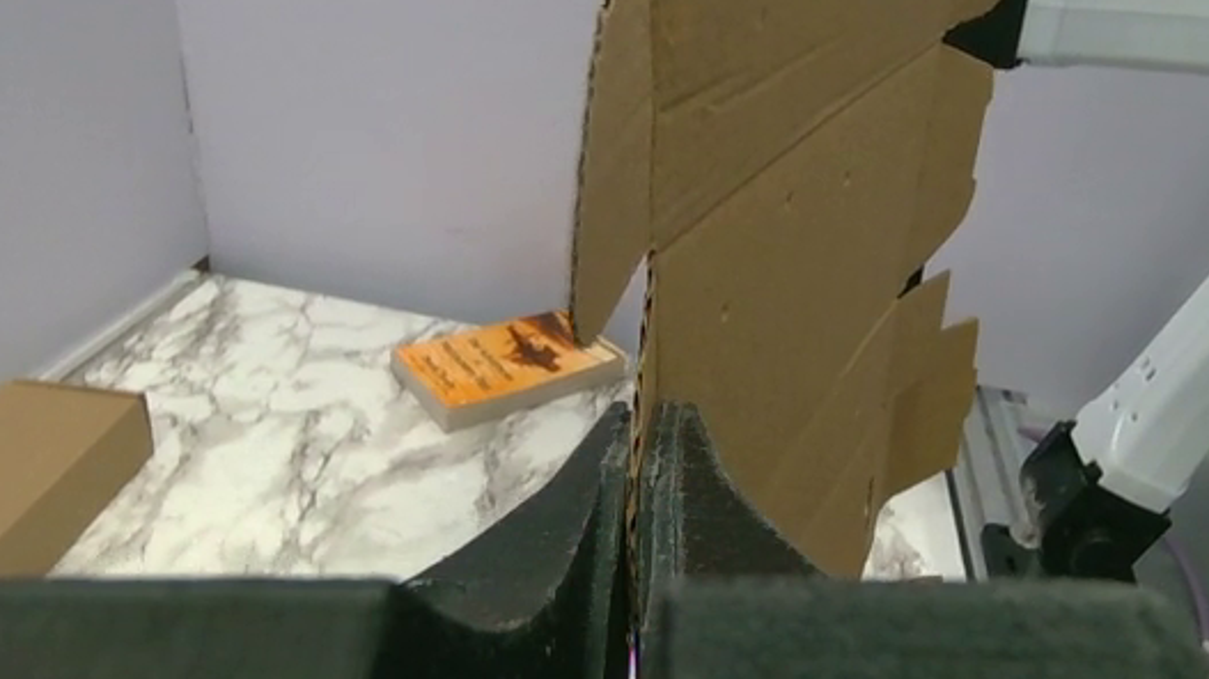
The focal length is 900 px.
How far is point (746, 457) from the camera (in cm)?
19.3
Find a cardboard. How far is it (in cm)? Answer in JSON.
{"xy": [44, 453], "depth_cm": 56.0}
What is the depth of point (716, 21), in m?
0.136
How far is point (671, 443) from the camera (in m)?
0.120
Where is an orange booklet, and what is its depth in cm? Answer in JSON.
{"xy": [471, 377], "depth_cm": 75.3}
